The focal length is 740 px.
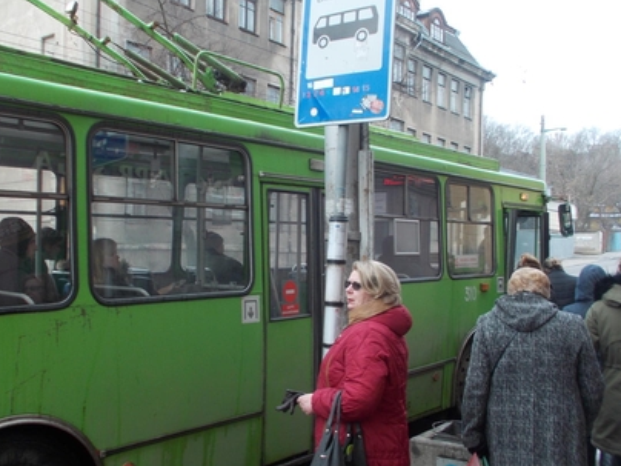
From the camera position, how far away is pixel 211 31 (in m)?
26.9

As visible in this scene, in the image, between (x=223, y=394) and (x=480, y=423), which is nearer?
(x=480, y=423)

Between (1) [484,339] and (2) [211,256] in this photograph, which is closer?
(1) [484,339]

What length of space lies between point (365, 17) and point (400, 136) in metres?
4.46

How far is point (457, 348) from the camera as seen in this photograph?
7.66 m

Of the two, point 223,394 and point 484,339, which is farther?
point 223,394

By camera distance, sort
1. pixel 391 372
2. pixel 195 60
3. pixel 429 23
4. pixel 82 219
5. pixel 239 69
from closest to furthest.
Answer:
pixel 391 372 < pixel 82 219 < pixel 195 60 < pixel 239 69 < pixel 429 23

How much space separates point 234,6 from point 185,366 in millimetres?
25607

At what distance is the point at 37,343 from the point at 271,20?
28.1m

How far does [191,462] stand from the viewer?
455 centimetres

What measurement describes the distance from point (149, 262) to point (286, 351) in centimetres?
140

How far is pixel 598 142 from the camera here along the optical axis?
73.0 metres

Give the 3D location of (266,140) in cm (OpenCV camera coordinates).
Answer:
(-31, -65, 527)

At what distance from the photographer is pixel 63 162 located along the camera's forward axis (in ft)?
12.9

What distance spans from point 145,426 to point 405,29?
38280mm

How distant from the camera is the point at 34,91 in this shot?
380cm

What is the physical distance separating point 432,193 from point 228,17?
22.5m

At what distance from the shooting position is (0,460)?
137 inches

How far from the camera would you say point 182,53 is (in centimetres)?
605

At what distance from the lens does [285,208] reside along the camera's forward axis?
5.44 metres

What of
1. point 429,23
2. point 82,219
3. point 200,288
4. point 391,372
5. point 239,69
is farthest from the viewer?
point 429,23

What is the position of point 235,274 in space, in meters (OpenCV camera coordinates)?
(-0.50, 0.28, 4.97)

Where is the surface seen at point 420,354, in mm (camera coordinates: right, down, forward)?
(1025, 1139, 6998)
